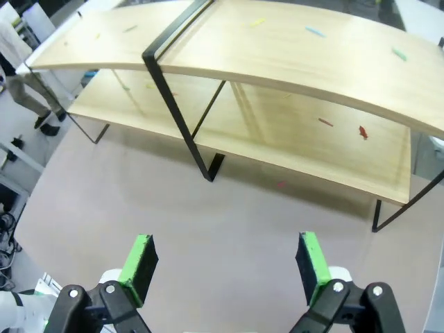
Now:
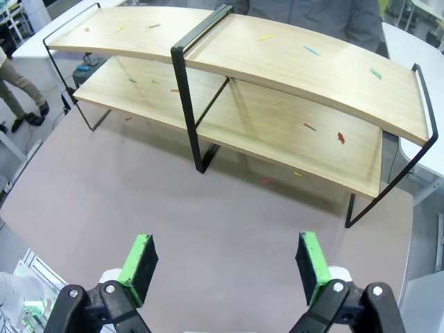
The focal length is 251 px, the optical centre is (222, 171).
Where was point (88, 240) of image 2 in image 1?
[98, 261]
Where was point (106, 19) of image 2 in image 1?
[84, 28]
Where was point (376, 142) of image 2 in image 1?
[404, 135]
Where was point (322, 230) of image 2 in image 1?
[345, 235]
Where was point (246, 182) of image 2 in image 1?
[259, 188]
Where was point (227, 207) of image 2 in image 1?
[240, 218]
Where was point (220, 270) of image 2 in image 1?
[235, 289]
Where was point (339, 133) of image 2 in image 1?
[361, 127]
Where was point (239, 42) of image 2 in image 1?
[225, 33]
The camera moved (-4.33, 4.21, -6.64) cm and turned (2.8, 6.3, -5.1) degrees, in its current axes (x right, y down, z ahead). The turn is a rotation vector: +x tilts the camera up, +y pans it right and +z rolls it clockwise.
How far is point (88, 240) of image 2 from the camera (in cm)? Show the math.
Same point in image 1: (98, 261)
Lens distortion: too large to triangulate
Depth by eye ≈ 56.3 cm
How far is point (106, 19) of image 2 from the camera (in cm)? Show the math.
Same point in image 1: (84, 28)
Lens distortion: too large to triangulate
Depth by eye ≈ 48.4 cm
